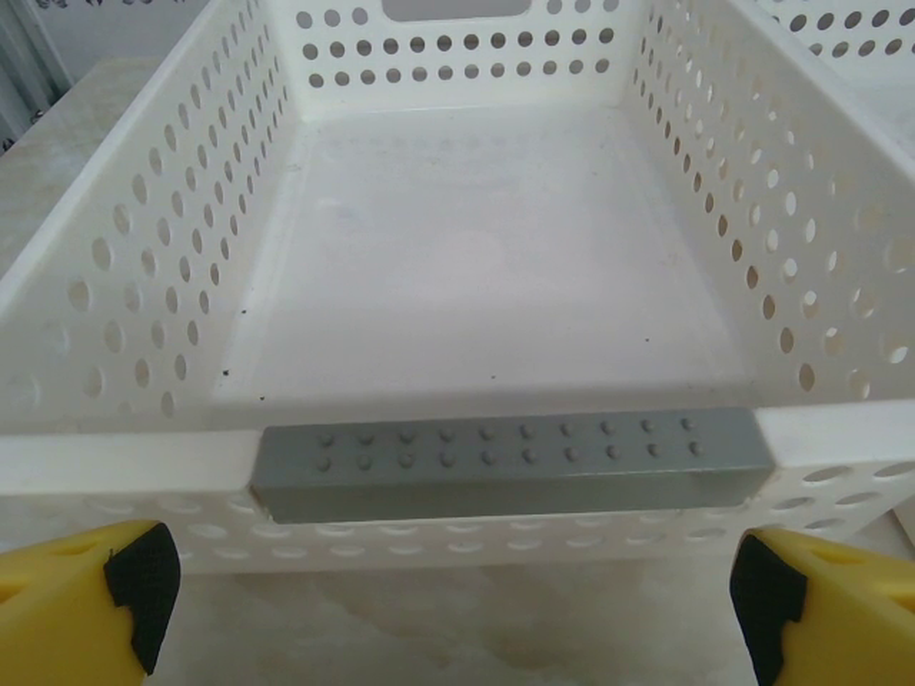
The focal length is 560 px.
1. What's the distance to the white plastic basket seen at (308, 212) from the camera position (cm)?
26.8
